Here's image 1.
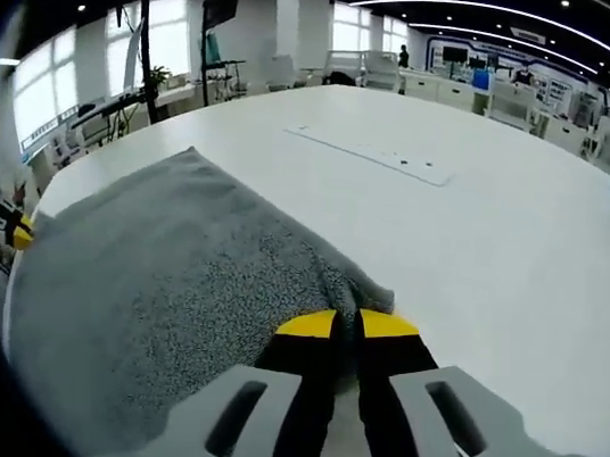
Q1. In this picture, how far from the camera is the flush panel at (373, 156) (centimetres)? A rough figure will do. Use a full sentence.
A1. The depth of the flush panel at (373, 156) is 30 cm.

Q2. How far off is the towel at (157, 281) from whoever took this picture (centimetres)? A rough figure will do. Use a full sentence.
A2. The towel at (157, 281) lies at roughly 14 cm from the camera.

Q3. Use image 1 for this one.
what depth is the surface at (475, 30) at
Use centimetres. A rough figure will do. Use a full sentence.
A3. The camera depth at the surface at (475, 30) is 320 cm.

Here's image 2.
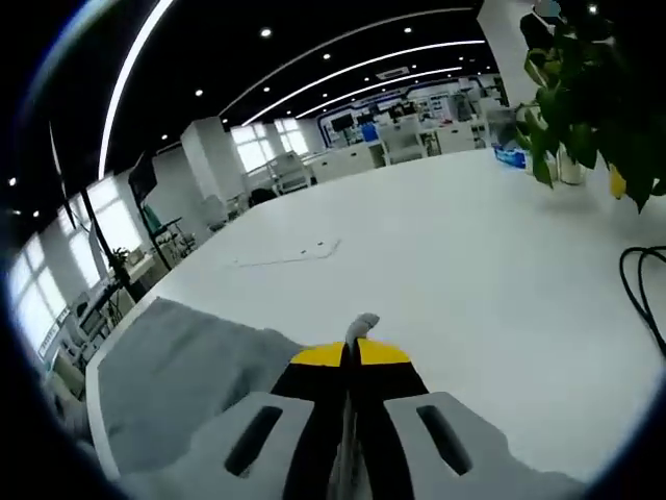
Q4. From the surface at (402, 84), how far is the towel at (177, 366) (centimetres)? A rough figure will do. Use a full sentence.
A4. The distance of the surface at (402, 84) from the towel at (177, 366) is about 678 cm.

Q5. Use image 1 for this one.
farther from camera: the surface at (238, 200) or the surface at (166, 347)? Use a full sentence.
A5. Of the surface at (238, 200) and the surface at (166, 347), the one farther from the camera is the surface at (238, 200).

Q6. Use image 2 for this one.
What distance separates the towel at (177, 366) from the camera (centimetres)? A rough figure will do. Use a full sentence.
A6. The estimated depth of the towel at (177, 366) from the camera is 21 cm.

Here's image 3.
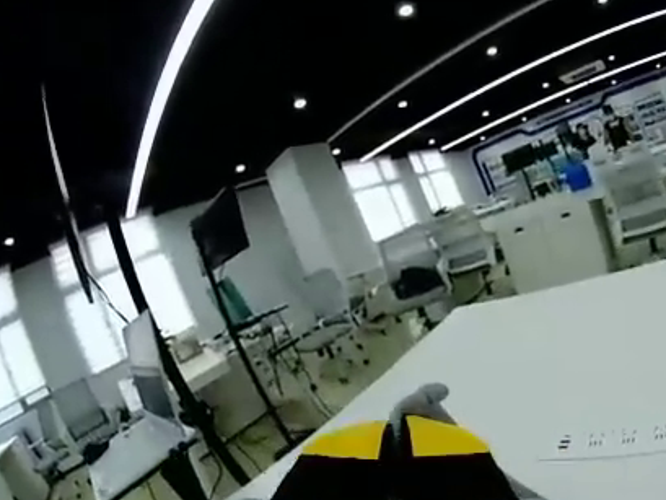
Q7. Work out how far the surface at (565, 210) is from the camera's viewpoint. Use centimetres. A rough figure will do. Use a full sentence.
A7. The camera's distance to the surface at (565, 210) comes out to 211 cm.

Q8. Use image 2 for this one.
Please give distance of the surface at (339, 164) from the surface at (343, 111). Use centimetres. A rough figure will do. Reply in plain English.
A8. Straight-line distance, the surface at (339, 164) to the surface at (343, 111): 401 cm.

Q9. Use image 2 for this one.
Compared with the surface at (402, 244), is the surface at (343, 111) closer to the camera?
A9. no

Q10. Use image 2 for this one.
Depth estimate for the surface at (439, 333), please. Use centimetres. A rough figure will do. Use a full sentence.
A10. The surface at (439, 333) has a depth from the camera of 16 cm.

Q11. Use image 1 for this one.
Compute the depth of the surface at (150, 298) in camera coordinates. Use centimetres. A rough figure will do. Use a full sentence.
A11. The camera's distance to the surface at (150, 298) comes out to 13 cm.

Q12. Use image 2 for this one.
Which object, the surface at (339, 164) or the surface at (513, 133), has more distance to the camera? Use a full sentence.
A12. Out of the surface at (339, 164) and the surface at (513, 133), the one further from the camera is the surface at (339, 164).

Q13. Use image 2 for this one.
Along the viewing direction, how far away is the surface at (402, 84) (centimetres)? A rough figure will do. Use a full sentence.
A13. The camera is separated from the surface at (402, 84) by 481 cm.

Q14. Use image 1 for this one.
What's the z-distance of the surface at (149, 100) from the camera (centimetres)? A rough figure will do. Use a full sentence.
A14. The camera's distance to the surface at (149, 100) comes out to 69 cm.

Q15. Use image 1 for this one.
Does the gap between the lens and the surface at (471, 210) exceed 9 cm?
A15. yes

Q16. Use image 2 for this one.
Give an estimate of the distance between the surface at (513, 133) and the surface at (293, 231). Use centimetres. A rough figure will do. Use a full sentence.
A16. Measured point to point, the surface at (513, 133) and the surface at (293, 231) are 61 cm apart.

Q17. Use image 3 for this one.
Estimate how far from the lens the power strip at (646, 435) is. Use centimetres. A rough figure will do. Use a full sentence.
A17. The power strip at (646, 435) appears at a camera distance of 22 cm.

